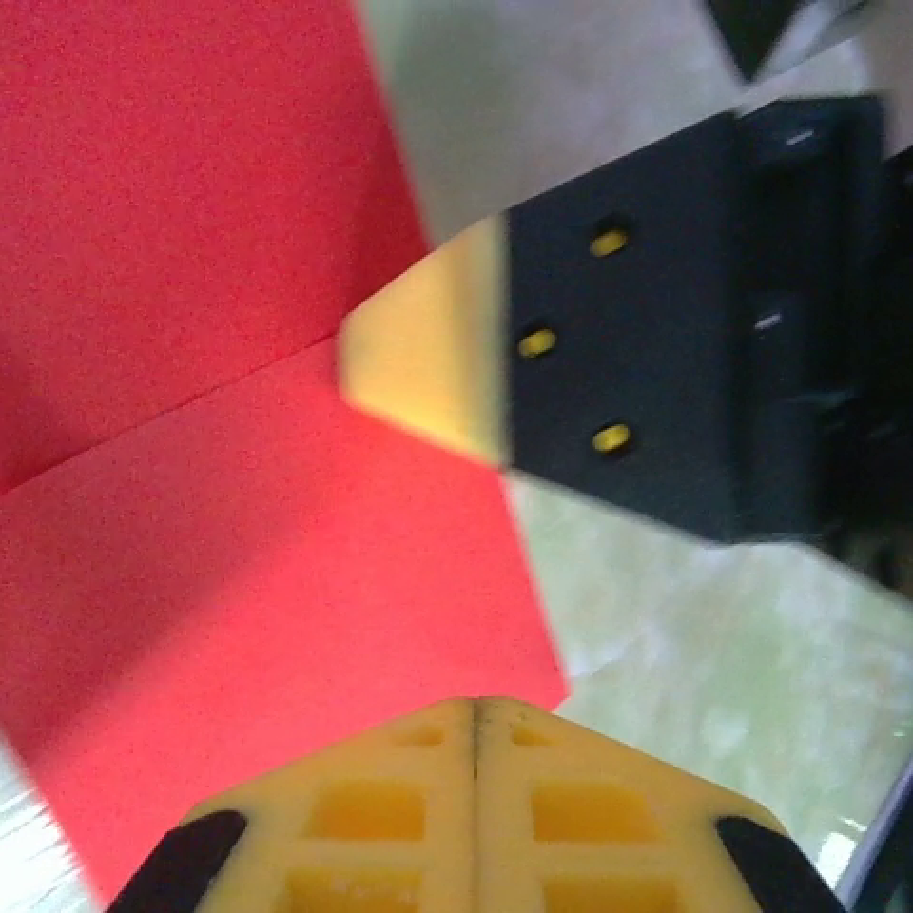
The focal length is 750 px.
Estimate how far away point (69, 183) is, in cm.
10.4
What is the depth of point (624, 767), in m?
0.072
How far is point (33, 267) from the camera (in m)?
0.102
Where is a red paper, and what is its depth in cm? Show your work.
Pixel: (263, 575)
Edge pixels: (1, 725), (501, 494)
Apparent size = √((501 − 1)² + (725 − 494)²) = 551 px
Real size ≈ 9.6 cm
Distance = focal length × real size ÷ apparent size = 750 × 9.6 ÷ 551 = 13.1 cm
